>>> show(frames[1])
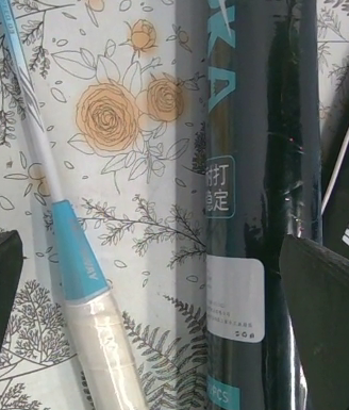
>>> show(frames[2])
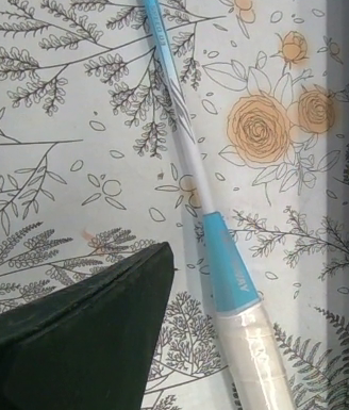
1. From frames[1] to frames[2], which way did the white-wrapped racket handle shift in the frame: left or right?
right
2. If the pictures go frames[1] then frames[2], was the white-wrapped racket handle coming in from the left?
yes
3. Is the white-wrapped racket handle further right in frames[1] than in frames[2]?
no
